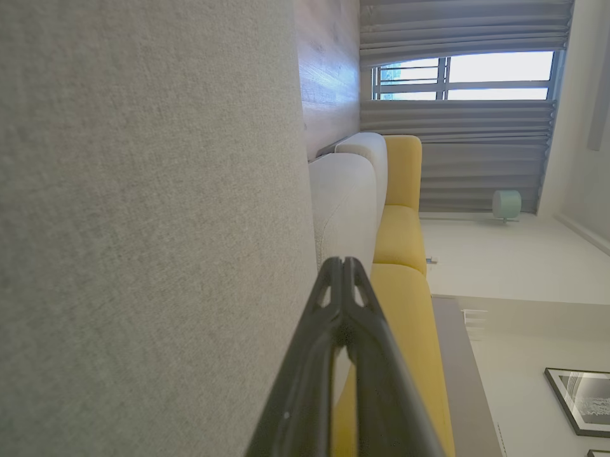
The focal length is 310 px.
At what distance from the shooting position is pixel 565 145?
116.75 inches

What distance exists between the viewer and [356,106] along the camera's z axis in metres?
3.128

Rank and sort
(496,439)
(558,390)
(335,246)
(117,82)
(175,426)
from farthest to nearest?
(558,390)
(496,439)
(335,246)
(175,426)
(117,82)

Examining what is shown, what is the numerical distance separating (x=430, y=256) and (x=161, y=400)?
2588mm

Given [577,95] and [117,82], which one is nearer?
[117,82]

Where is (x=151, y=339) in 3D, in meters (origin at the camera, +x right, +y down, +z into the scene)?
(-0.068, 0.049, 0.143)

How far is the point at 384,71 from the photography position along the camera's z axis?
3.397 meters

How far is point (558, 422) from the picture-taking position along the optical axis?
1.241 meters

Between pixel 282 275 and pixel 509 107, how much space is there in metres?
3.786

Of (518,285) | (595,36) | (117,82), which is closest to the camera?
(117,82)

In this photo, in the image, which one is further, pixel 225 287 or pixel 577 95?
pixel 577 95

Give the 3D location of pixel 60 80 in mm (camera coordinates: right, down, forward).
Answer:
(-79, -48, 107)

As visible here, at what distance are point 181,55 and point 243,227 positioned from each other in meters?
0.102

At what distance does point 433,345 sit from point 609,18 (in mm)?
3623

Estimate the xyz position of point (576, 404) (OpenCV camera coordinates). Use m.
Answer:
(1.324, 0.864, 1.308)

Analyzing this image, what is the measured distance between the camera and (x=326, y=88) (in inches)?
78.24

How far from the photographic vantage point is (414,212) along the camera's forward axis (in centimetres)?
269.2

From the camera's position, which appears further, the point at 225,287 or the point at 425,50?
the point at 425,50

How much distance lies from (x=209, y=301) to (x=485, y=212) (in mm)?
3970

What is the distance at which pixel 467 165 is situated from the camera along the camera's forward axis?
3.370 metres

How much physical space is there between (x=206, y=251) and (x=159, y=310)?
0.136 feet

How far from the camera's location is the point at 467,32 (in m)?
2.974

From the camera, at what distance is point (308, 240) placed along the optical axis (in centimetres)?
37.5
